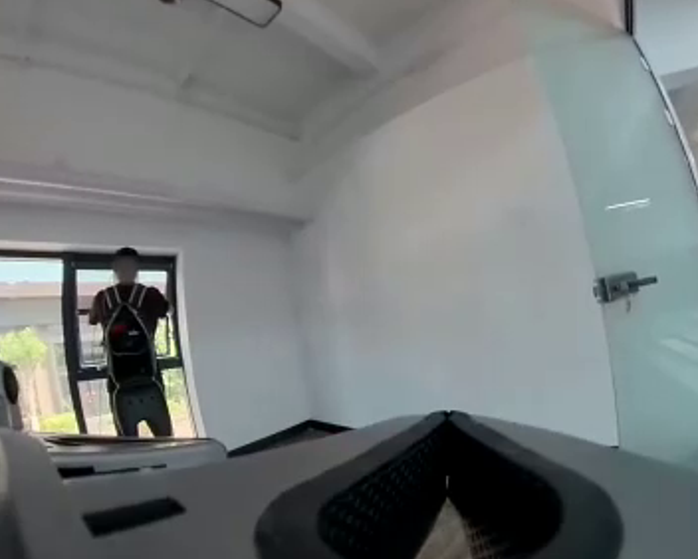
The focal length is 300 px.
Give the depth of point (338, 60) relative to the camera.
[a] 136 centimetres
[b] 239 centimetres
[b] 239 centimetres
What is the Euclidean distance between point (587, 357) and point (681, 24)?
[a] 197 centimetres
[b] 362 centimetres
[c] 107 centimetres
[a] 197 centimetres
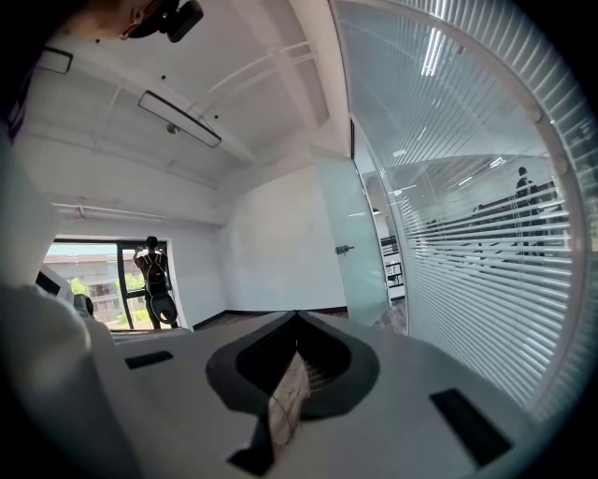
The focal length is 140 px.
Give the depth of the door at (351, 242) relative to the camera.
[a] 45 centimetres
[b] 100 centimetres
[c] 67 centimetres
[d] 150 centimetres
[d] 150 centimetres
What is the Euclidean distance between point (315, 235) and the door at (351, 242)?
[a] 54 centimetres
[b] 79 centimetres
[c] 115 centimetres
[b] 79 centimetres
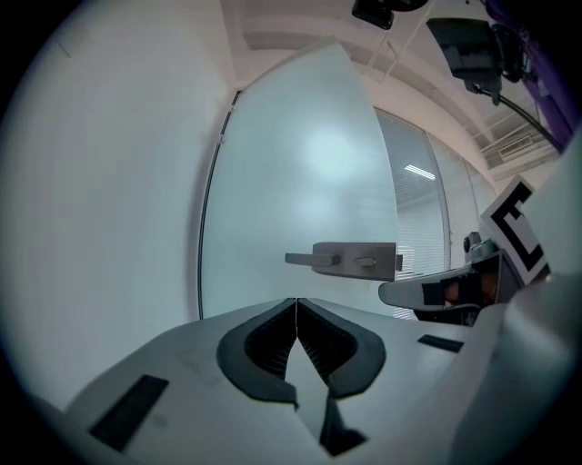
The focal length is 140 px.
Give the depth of point (331, 204) relative to the camera.
[a] 50 centimetres
[b] 80 centimetres
[c] 129 centimetres
[d] 208 centimetres
[b] 80 centimetres
What is the Euclidean distance between point (296, 229) and point (331, 204)?
[a] 8 centimetres
[b] 14 centimetres
[c] 4 centimetres
[d] 26 centimetres
[d] 26 centimetres
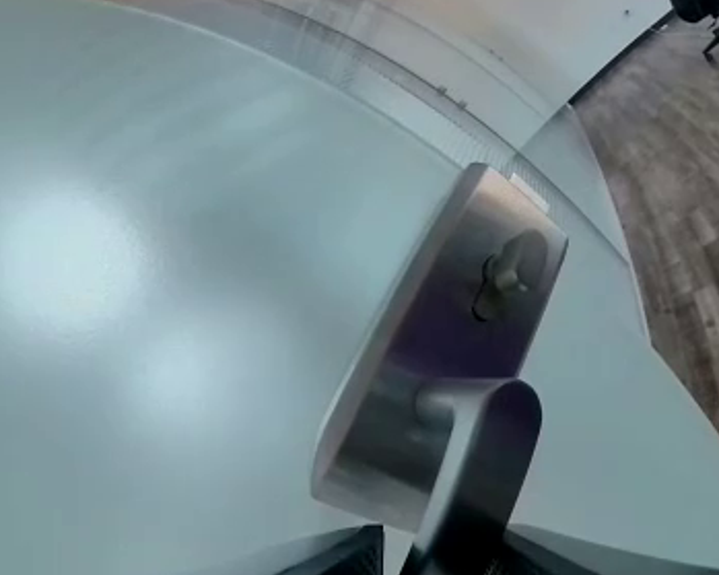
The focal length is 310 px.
Give the depth of point (279, 124) relative to the camera.
[a] 48 centimetres
[b] 101 centimetres
[c] 70 centimetres
[d] 146 centimetres
[c] 70 centimetres
What is the Euclidean distance between point (196, 470) and point (211, 186)?
[a] 44 centimetres
[b] 23 centimetres
[a] 44 centimetres
